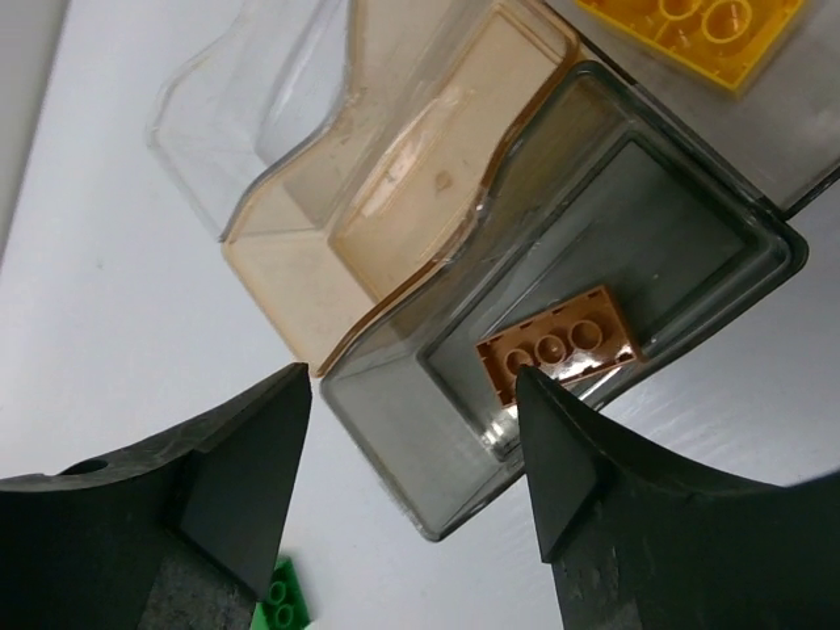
Query: If the photo were read like a map with north at the top, which of the orange-brown brick at <558, 352> or the small green brick at <282, 601> would be further north?
Options: the small green brick | the orange-brown brick
Result: the orange-brown brick
Query: Sweeping across the picture rightward, which of the yellow brick at <696, 26> or the orange-brown brick at <558, 352> gets touched first?
Options: the yellow brick | the orange-brown brick
Result: the orange-brown brick
Query: With image x growing to the right, if the target is the yellow brick at <696, 26> and the gripper is at the orange-brown brick at <558, 352>, is the error (target x minus gripper x) positive or negative?
Options: positive | negative
Result: positive
Query: If the camera focused exactly on the orange-brown brick at <558, 352>, would the small green brick at <282, 601> be blurred because it lies behind the focus or in front of the focus?
Options: in front of the focus | behind the focus
Result: behind the focus
Query: If a robot cleared objects in order of distance from the camera, nearest first, would the yellow brick at <696, 26> be cleared before the small green brick at <282, 601>?
Options: yes | no
Result: yes
